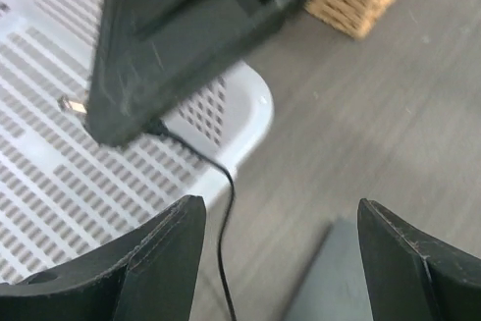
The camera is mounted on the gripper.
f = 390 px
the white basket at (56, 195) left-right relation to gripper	left
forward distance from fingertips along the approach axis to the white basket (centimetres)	10.1
